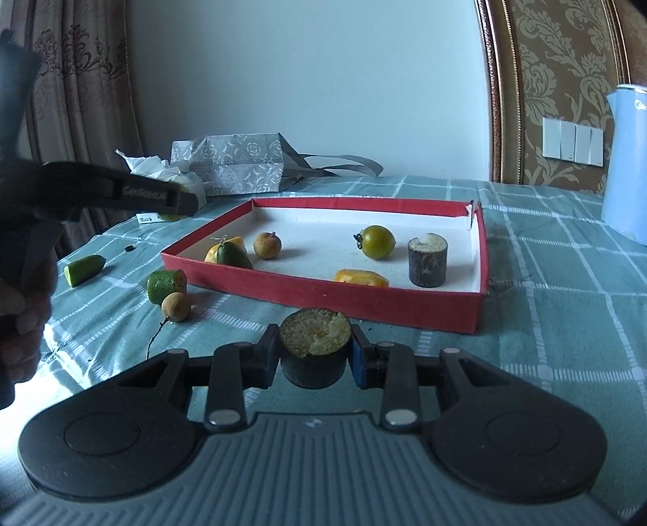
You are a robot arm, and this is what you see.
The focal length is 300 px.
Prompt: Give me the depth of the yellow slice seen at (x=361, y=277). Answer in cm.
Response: The camera is separated from the yellow slice seen at (x=361, y=277) by 22 cm.

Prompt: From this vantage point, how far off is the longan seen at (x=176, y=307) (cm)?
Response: The longan seen at (x=176, y=307) is at a depth of 24 cm.

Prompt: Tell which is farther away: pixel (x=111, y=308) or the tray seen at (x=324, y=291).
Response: Between pixel (x=111, y=308) and the tray seen at (x=324, y=291), the greater distance from the camera belongs to pixel (x=111, y=308).

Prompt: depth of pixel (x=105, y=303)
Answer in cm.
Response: In this image, the depth of pixel (x=105, y=303) is roughly 29 cm.

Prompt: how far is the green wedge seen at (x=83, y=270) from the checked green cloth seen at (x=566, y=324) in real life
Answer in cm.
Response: The segment joining the checked green cloth seen at (x=566, y=324) and the green wedge seen at (x=83, y=270) has a length of 56 cm.

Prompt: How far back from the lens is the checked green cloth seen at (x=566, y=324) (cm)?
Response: From the viewpoint of this photo, the checked green cloth seen at (x=566, y=324) is 17 cm away.

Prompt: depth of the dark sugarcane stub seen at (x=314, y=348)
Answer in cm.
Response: The dark sugarcane stub seen at (x=314, y=348) sits 11 cm from the camera.

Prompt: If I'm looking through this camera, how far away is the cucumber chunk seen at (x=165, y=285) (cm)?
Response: In camera coordinates, the cucumber chunk seen at (x=165, y=285) has a depth of 26 cm.

